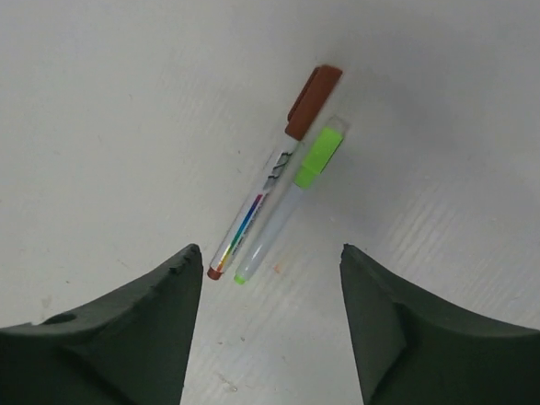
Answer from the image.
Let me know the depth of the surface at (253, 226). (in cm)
21.8 centimeters.

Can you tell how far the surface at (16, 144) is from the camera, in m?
0.248 meters.

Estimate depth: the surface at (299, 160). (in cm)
20.2 centimeters.

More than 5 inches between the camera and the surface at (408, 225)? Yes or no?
Yes.

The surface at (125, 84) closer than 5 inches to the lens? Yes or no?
No.

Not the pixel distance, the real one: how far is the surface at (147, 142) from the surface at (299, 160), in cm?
9.7 centimeters.

